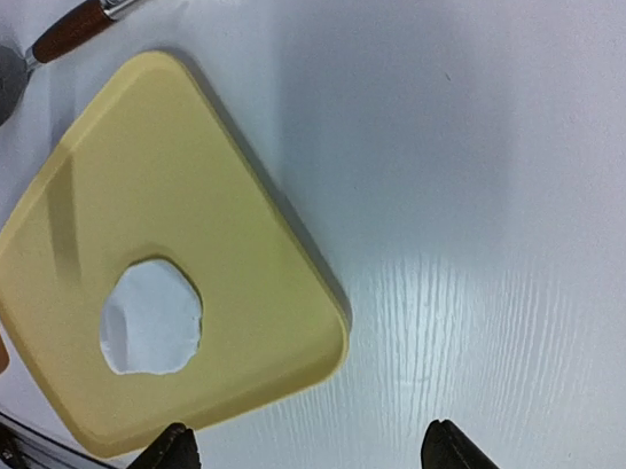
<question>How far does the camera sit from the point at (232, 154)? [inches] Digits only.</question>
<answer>8.3</answer>
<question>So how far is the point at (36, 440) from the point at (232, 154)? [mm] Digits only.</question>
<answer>420</answer>
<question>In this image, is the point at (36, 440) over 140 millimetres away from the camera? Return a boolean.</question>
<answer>true</answer>
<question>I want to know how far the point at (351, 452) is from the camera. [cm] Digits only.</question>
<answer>23.4</answer>
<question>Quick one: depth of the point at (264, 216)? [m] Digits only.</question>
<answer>0.213</answer>
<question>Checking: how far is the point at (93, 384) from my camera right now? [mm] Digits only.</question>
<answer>285</answer>
